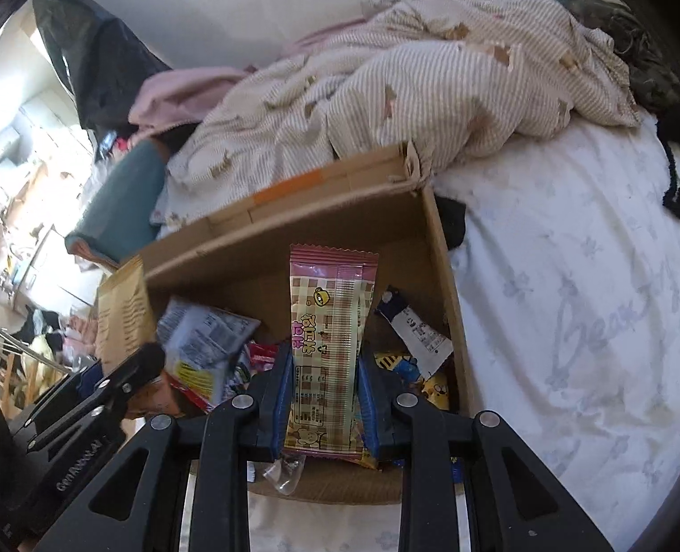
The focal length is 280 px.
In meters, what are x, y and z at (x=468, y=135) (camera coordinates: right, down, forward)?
(0.162, -0.175, 0.284)

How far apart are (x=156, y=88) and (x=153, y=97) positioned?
0.141 feet

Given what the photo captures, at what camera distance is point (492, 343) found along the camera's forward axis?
0.700 feet

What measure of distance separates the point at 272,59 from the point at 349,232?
1443mm

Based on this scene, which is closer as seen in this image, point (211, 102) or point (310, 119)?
point (310, 119)

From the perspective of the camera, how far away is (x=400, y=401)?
7.6 centimetres

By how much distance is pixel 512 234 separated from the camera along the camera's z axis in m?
0.25

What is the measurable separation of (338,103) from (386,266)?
0.839 feet

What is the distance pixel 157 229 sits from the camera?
23.41 inches

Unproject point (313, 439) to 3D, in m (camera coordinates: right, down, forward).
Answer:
(-0.011, 0.071, 0.104)

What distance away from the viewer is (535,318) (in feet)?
0.66

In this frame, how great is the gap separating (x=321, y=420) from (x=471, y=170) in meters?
0.34

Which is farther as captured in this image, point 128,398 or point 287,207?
point 287,207

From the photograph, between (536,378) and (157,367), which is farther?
(536,378)

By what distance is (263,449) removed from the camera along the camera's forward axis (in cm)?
6.0

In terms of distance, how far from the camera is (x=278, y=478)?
0.16 metres

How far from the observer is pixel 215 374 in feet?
0.70

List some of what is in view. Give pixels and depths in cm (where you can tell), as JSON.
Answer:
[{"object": "pink checked snack packet", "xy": [329, 340], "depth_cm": 10.7}, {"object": "open cardboard box", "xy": [443, 269], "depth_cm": 13.7}, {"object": "tan packet", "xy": [124, 313], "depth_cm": 13.5}, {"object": "white bedsheet", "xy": [581, 318]}]
